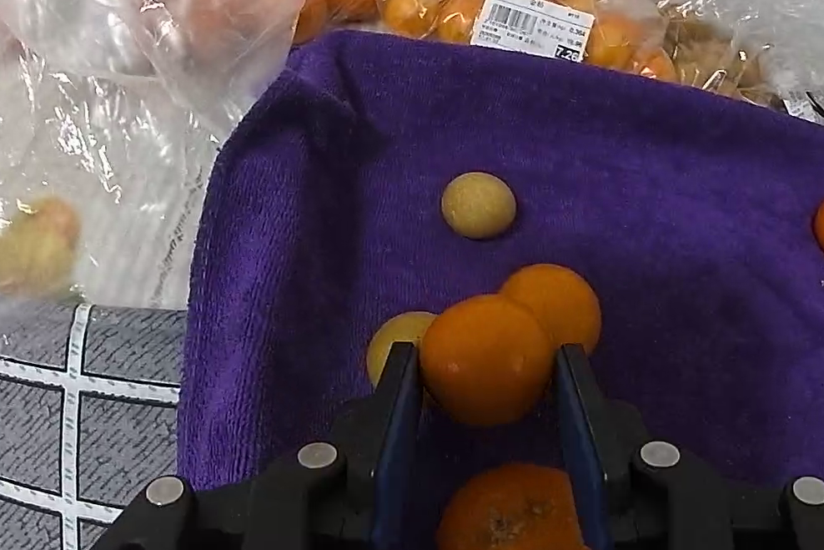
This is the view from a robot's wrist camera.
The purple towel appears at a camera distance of 0.225 m.
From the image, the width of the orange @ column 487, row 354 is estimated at 0.029 m.
